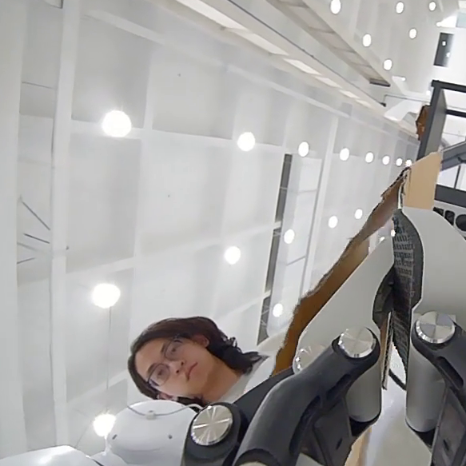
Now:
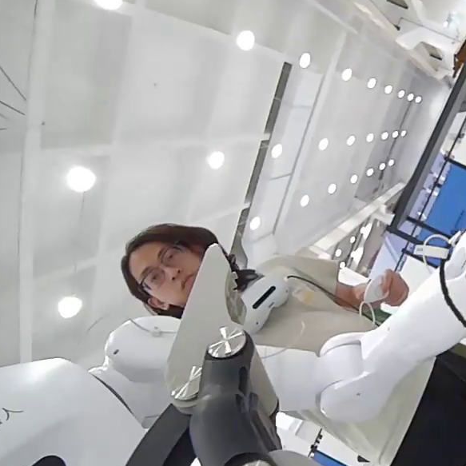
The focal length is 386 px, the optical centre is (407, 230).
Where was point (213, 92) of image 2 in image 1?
[221, 193]
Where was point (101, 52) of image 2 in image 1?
[116, 175]
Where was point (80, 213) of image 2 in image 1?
[108, 329]
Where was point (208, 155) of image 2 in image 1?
[224, 252]
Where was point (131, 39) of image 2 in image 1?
[142, 159]
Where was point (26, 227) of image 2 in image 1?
[57, 349]
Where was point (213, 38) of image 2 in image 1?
[216, 145]
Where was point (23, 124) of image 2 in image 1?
[49, 251]
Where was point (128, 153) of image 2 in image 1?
[148, 264]
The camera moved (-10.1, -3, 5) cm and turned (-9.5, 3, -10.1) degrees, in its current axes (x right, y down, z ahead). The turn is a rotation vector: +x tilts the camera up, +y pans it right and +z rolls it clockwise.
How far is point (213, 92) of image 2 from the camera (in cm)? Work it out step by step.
In image 1: (221, 193)
Lens distortion: small
Corrected for the turn = (221, 193) rotated by (9.5, -3, 10.1) degrees = (204, 88)
Parallax in x = 204 - 213 = -9 px, too small to triangulate
Depth by eye ≈ 396.4 cm
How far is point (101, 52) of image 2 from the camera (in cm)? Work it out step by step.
In image 1: (116, 175)
Lens distortion: too large to triangulate
Depth by eye ≈ 294.2 cm
